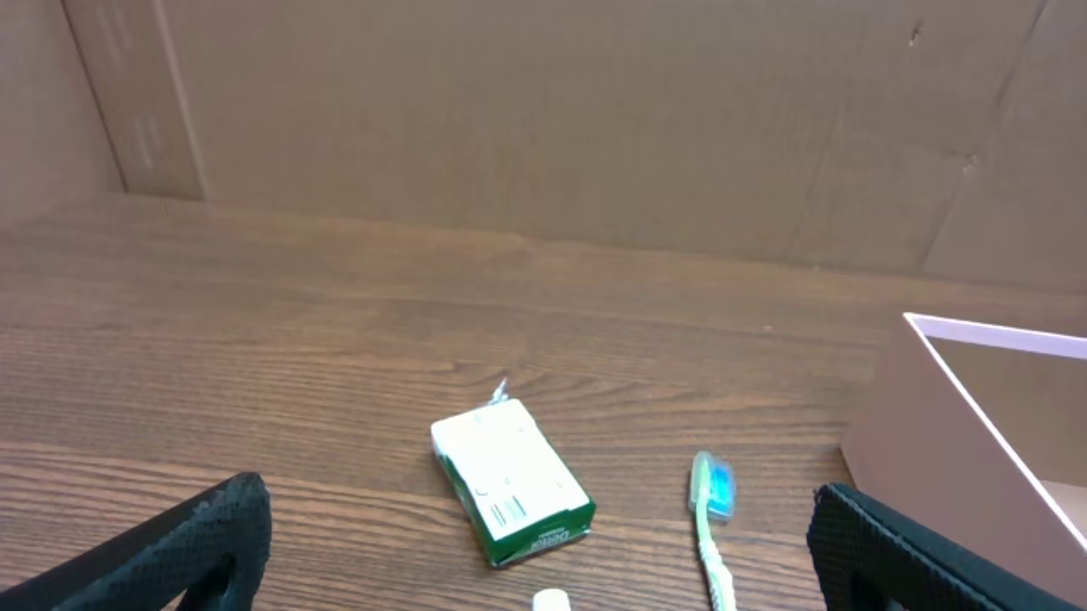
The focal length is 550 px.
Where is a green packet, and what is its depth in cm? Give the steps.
Position in the image: (530, 508)
Edge pixels: (462, 501), (557, 455)
Size in pixels = sqrt((557 - 462)^2 + (501 - 455)^2) = 106 px
Actual size: about 5.4 cm
Distance = focal length * actual size / size in pixels = 550 * 5.4 / 106 = 28.0 cm
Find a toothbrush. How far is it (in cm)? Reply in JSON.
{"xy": [710, 474], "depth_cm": 31.2}
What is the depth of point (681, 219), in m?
0.601
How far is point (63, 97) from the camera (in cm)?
55.9
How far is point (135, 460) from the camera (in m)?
0.305
